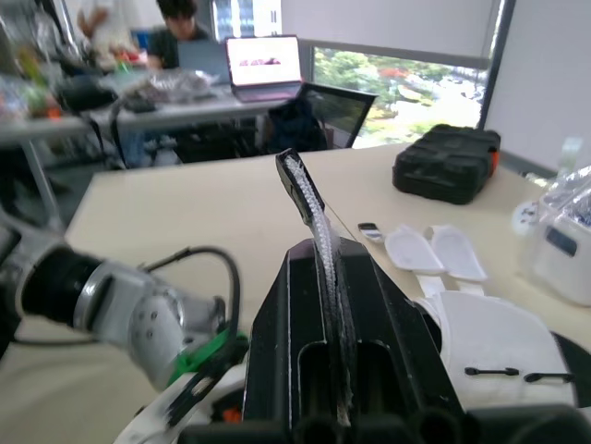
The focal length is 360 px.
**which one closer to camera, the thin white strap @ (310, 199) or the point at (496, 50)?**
the thin white strap @ (310, 199)

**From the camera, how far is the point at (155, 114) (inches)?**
48.1 inches

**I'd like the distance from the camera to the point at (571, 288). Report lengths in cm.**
35.3 centimeters

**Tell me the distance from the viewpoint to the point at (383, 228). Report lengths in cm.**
52.4 centimeters

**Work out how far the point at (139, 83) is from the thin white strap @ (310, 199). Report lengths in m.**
1.406 meters

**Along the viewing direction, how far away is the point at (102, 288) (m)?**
0.255 meters

